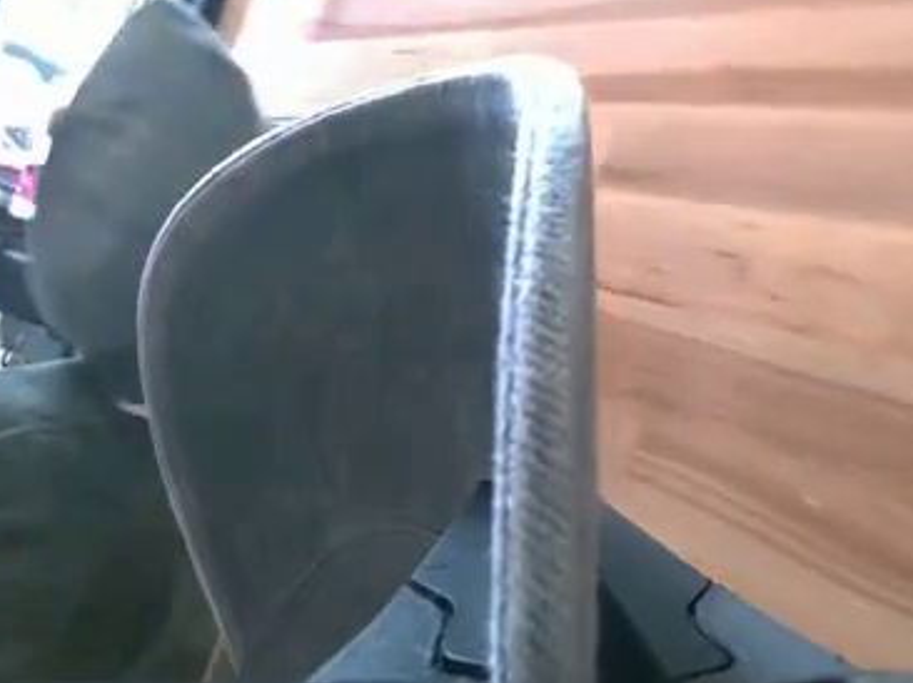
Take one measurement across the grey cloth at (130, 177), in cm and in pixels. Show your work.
Real size ~ 14.1 cm
Opposite edges: (51, 322), (211, 31)
Size in pixels = sqrt((211 - 51)**2 + (322 - 31)**2) = 332 px
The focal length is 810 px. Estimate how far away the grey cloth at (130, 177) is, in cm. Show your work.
Distance from the camera = focal length * real size / size in pixels = 810 * 14.1 / 332 = 34.4 cm
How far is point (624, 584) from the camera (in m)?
0.073
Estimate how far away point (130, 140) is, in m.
0.318
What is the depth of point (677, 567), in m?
0.078
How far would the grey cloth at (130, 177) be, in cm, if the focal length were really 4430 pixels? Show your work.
Distance from the camera = focal length * real size / size in pixels = 4430 * 14.1 / 332 = 188.1 cm
